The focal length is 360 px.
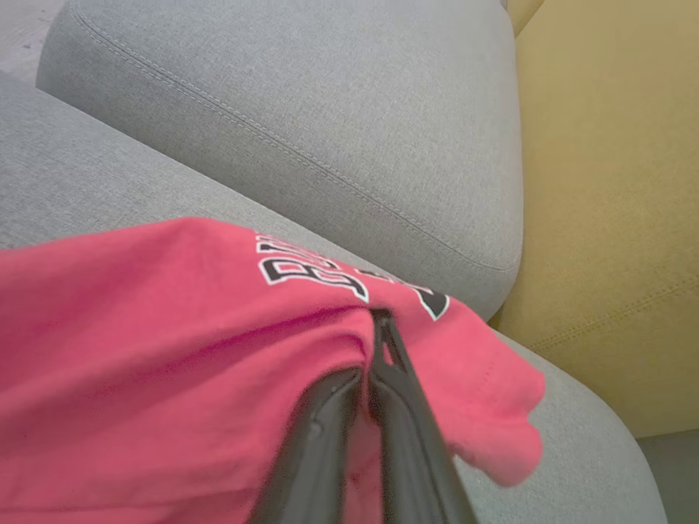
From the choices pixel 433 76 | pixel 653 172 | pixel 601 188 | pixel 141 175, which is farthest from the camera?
pixel 433 76

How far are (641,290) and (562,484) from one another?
22.7cm

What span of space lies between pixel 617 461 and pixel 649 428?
11.05 inches

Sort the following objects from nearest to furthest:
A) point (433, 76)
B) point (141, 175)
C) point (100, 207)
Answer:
point (100, 207) < point (141, 175) < point (433, 76)

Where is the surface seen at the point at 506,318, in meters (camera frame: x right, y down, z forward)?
(0.213, 0.077, 0.477)

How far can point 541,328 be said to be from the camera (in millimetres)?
428

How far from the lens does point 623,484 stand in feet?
0.832

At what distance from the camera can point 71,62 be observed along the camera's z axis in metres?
0.337

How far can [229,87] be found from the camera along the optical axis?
1.125 feet

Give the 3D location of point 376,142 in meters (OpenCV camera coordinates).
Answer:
(0.028, -0.122, 0.377)

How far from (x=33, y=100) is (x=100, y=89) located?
0.472ft

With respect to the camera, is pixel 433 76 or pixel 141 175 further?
pixel 433 76

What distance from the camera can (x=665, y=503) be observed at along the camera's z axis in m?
0.443

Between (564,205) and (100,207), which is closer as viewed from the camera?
(100,207)

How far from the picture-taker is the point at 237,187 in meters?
0.366

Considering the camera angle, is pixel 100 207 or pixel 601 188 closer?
pixel 100 207

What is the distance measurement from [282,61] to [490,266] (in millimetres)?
302

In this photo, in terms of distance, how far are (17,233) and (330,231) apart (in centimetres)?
25.5

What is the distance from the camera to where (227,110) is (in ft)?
1.122

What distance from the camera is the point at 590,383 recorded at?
41.2cm

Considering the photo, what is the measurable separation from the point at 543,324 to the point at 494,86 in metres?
0.417

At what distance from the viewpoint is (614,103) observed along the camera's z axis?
49.7 centimetres

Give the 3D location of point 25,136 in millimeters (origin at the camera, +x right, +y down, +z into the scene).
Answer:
(-173, -67, 195)
